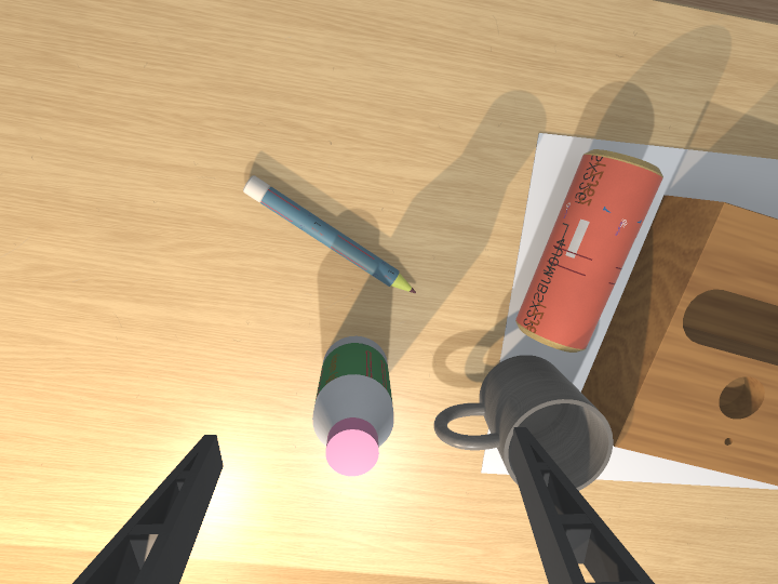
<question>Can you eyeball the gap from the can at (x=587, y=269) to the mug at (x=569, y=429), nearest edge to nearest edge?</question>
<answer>2 centimetres</answer>
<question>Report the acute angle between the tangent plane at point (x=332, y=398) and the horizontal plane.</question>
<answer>62 degrees</answer>
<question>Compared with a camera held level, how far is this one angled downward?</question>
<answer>75 degrees</answer>
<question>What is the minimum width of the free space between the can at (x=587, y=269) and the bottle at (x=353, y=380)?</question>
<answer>10 centimetres</answer>
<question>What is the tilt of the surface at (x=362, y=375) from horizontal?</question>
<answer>90 degrees</answer>
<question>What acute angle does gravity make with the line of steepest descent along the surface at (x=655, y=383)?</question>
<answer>90 degrees</answer>
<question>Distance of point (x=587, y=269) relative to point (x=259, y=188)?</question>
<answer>23 centimetres</answer>
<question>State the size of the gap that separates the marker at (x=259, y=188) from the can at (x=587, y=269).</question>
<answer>8 centimetres</answer>
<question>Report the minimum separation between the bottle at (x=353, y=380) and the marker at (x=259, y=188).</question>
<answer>5 centimetres</answer>
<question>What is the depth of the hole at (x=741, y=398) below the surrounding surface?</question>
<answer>2 centimetres</answer>
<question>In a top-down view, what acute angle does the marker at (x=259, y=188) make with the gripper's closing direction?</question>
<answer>36 degrees</answer>
